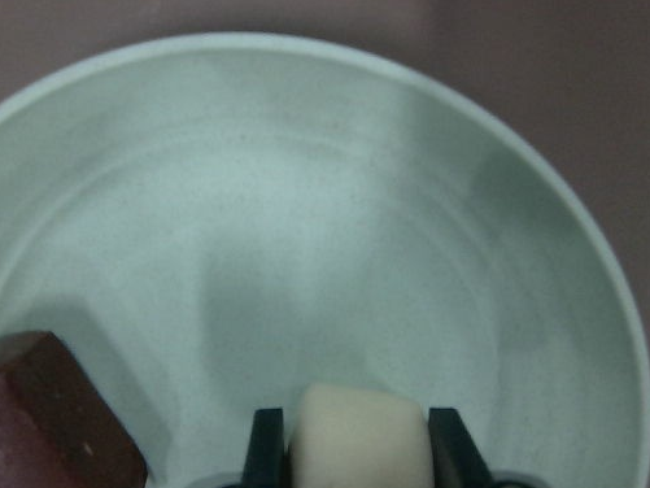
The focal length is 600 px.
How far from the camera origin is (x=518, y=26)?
0.152 metres

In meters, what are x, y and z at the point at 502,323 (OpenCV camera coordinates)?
(0.048, 0.021, 0.164)

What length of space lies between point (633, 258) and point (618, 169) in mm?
25

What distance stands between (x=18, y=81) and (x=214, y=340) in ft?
0.283

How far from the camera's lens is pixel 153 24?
5.93 inches

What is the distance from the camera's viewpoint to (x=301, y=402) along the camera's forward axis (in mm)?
157

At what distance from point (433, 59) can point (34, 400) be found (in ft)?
0.420

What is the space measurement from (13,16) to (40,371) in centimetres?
9.1

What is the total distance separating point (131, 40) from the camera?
0.152 meters

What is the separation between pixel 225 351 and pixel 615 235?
0.111 meters

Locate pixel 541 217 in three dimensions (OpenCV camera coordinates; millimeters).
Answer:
(51, -6, 143)

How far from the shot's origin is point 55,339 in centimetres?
16.0

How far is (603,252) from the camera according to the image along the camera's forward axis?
0.456 ft

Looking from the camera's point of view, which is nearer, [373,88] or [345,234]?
[373,88]

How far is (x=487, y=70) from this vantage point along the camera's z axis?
15.4 cm

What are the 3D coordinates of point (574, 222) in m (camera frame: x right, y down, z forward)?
(0.057, -0.005, 0.139)

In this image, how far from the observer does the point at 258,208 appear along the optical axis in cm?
15.8

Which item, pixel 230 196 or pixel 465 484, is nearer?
pixel 465 484

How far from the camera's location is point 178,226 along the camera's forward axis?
0.522 ft

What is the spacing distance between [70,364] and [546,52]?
0.149m

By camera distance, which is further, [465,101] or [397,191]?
[397,191]
